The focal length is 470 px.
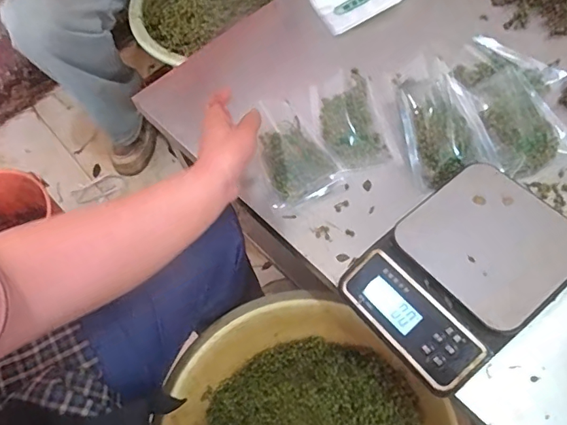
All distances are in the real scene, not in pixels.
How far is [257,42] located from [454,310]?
0.59 meters

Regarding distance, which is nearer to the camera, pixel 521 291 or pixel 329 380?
pixel 521 291

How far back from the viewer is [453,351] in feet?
1.43

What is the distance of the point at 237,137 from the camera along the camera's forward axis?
465mm

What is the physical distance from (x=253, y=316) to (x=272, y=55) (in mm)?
485

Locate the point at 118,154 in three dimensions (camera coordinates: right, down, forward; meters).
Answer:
(-0.419, -0.146, 1.182)

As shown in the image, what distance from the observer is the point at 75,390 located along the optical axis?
436mm

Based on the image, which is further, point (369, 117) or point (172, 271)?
point (369, 117)

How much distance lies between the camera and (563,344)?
45.6cm

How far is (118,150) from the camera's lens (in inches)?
45.99

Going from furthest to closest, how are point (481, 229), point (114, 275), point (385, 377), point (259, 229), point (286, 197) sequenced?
point (259, 229) > point (385, 377) > point (286, 197) > point (481, 229) > point (114, 275)

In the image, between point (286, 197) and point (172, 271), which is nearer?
point (172, 271)

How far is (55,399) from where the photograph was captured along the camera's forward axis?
42.2cm

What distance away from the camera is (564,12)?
2.239 feet

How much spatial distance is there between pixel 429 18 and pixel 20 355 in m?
0.72

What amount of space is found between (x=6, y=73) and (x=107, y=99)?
0.54 meters

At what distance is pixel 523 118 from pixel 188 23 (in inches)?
23.92

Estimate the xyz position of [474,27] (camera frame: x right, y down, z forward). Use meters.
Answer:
(0.283, -0.275, 0.703)

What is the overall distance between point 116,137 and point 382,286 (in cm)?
85.5

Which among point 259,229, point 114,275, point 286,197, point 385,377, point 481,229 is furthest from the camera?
point 259,229

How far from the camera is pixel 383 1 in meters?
0.73

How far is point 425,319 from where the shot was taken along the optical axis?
45.4cm

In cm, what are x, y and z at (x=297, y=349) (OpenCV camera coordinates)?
(2.1, 20.3, 68.9)
